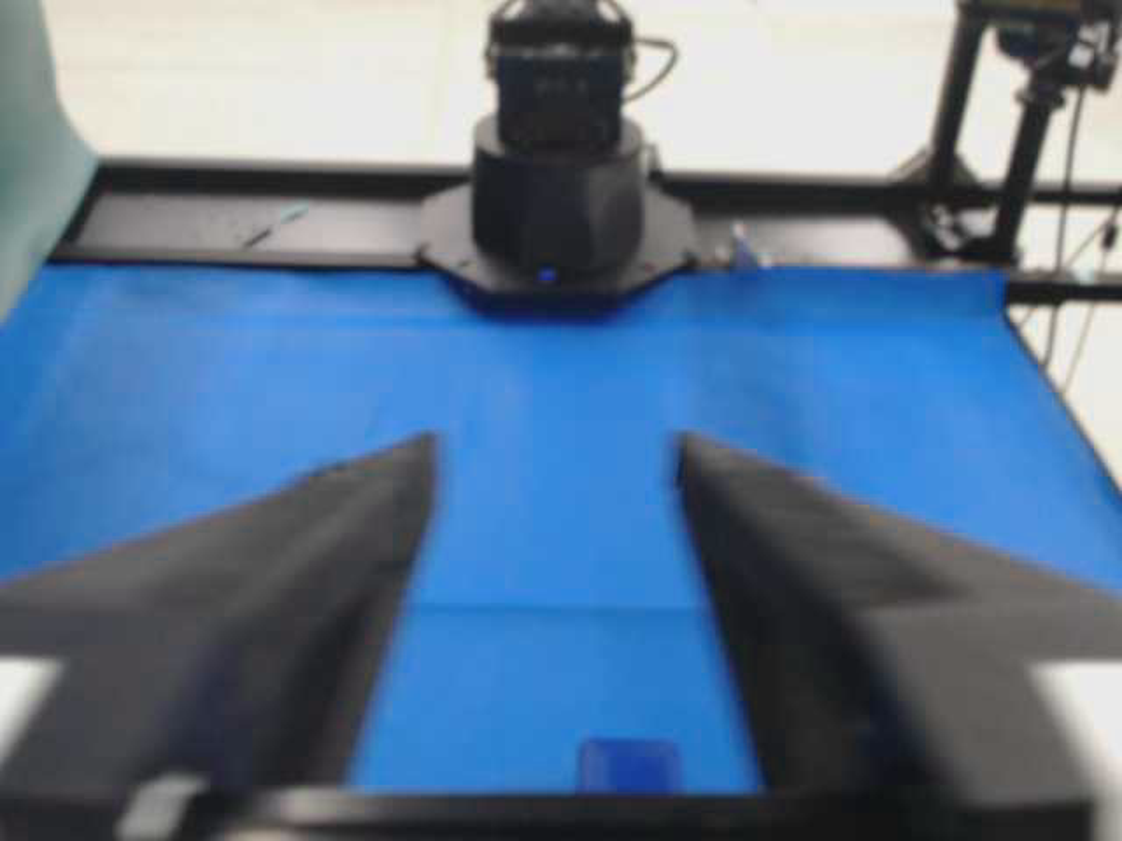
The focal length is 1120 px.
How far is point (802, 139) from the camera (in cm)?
249.8
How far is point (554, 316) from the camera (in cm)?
74.0
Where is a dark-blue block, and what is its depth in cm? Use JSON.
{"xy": [632, 766], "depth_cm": 39.4}
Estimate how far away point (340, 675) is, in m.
0.133
